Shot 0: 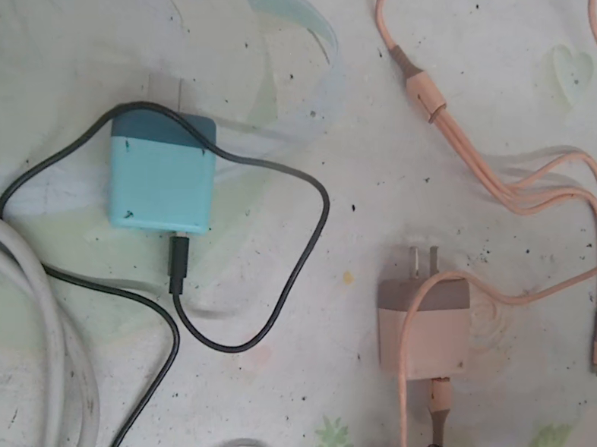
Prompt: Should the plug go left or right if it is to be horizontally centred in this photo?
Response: left

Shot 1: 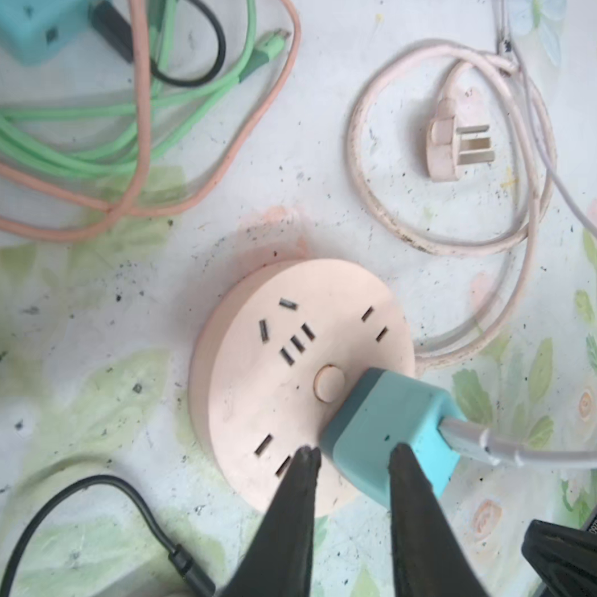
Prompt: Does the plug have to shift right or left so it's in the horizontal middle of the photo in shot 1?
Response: left

